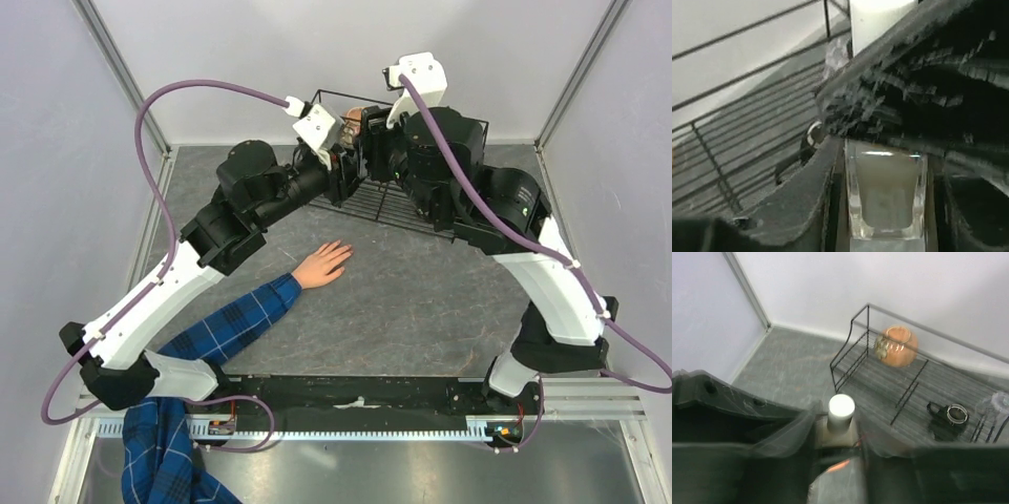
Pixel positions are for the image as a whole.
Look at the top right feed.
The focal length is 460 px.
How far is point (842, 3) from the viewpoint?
96.9 cm

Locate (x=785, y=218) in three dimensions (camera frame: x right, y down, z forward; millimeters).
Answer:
(-9, 16, 82)

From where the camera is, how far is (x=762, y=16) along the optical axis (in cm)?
82.3

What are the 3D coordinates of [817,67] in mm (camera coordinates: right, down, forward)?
(-40, -106, 836)

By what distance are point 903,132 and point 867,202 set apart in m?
0.03

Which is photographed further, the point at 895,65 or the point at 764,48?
the point at 764,48

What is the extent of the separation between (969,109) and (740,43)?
77.3 centimetres

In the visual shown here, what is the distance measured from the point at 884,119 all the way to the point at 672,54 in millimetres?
688

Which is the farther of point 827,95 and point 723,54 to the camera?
point 723,54

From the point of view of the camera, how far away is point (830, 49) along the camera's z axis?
0.59 metres

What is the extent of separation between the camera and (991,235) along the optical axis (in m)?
0.07

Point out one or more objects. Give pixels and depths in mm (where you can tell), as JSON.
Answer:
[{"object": "white cap", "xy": [882, 13], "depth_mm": 97}, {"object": "small clear bottle", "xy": [888, 196]}]

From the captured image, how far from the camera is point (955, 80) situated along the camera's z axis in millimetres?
81

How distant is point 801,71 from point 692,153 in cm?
22.3

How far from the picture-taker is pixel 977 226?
0.08 m

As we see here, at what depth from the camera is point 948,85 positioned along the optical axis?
82 millimetres

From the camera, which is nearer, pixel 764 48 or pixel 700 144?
pixel 700 144

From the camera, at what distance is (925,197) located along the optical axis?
0.12 m
